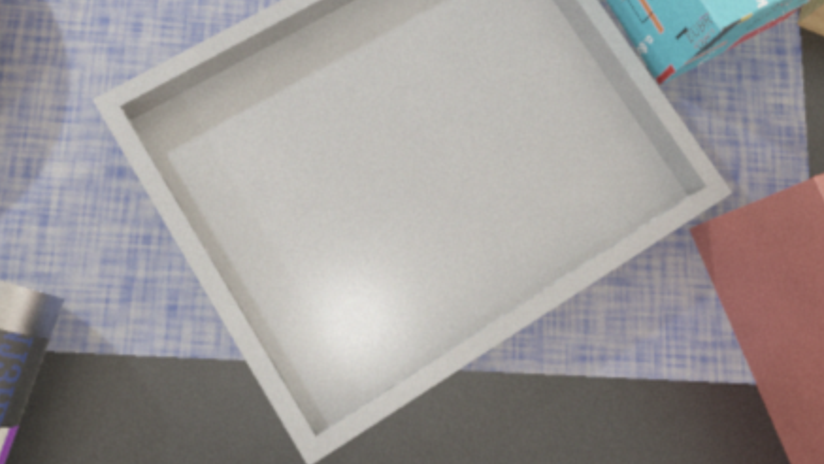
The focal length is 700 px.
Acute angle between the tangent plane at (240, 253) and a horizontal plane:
0°
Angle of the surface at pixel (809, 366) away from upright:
0°
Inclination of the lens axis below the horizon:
77°
